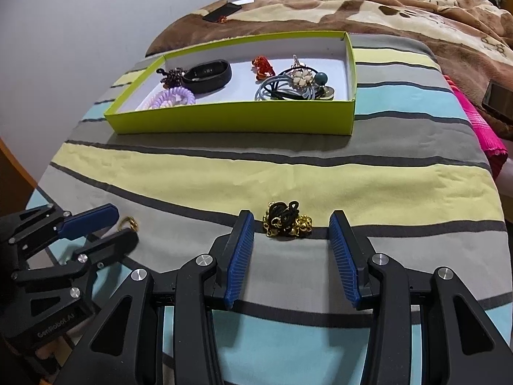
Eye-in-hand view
camera-to-green box at (x=329, y=49) distance	25.3 cm
the gold clustered brooch width estimate	1.8 cm
the gold clustered brooch major axis length	2.9 cm
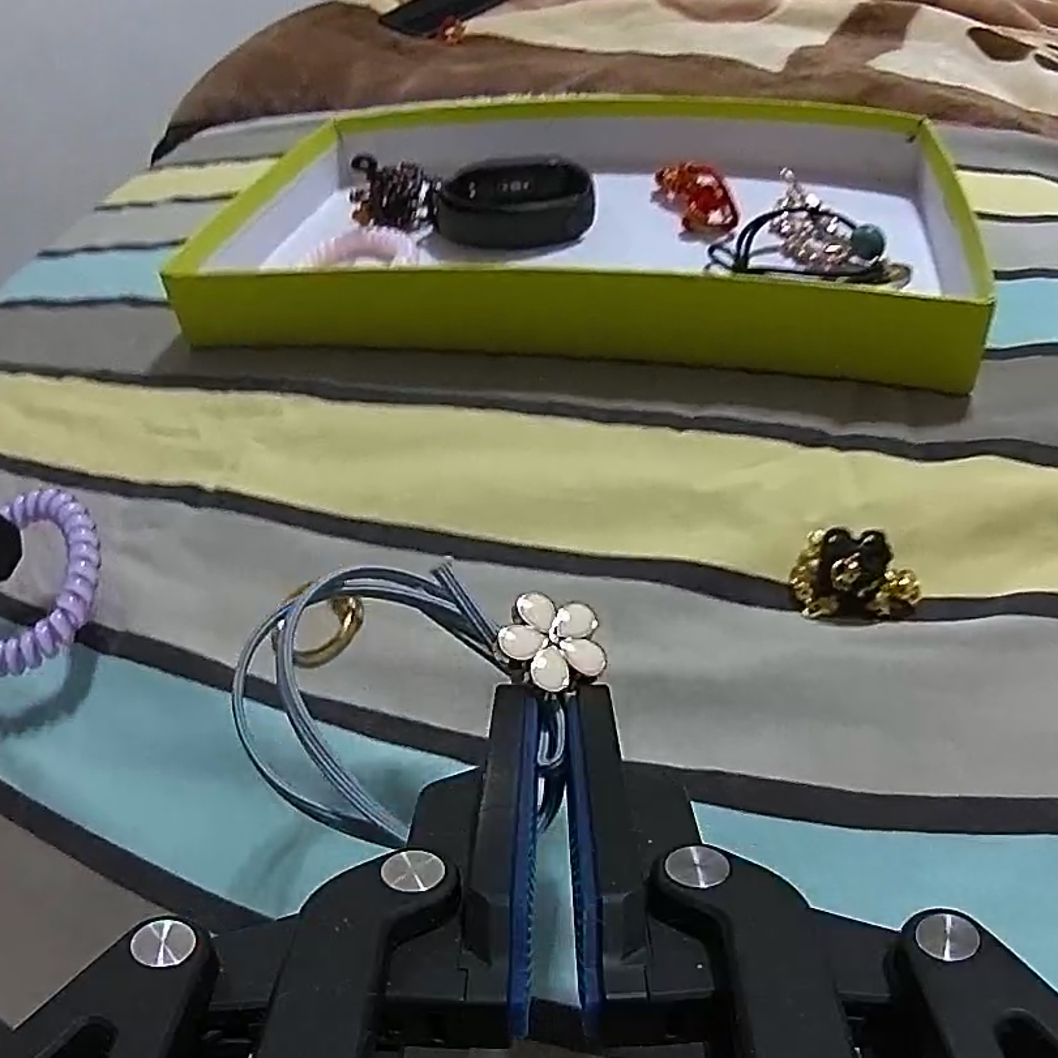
camera-to-tray distance	21.9 cm
the white flower width estimate	1.7 cm
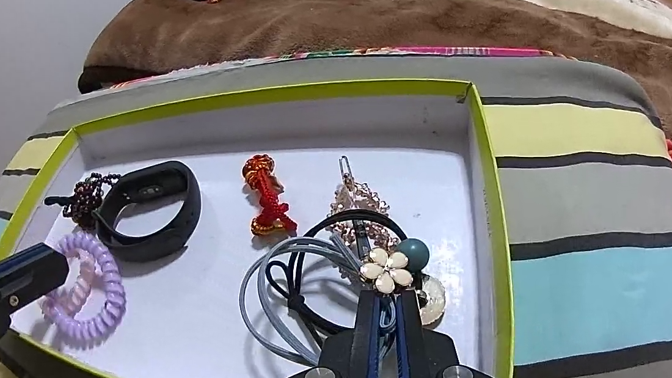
camera-to-white flower distance	12.4 cm
